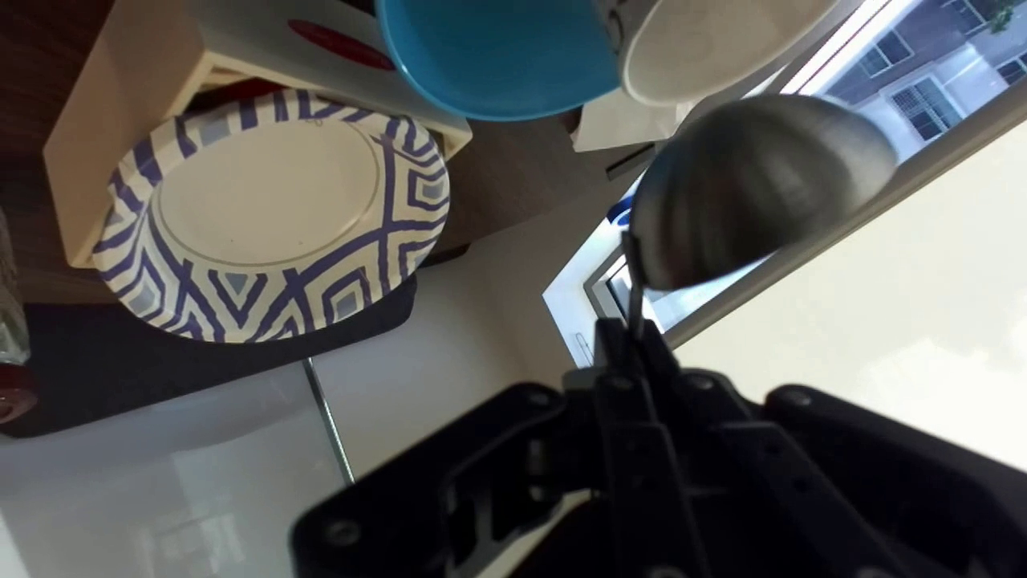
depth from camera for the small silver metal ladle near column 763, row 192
12.8 cm
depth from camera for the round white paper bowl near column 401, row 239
30.2 cm
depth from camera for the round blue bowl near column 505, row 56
27.9 cm
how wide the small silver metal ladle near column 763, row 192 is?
3.5 cm
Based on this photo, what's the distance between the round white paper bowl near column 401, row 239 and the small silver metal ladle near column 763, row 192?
20.8 cm
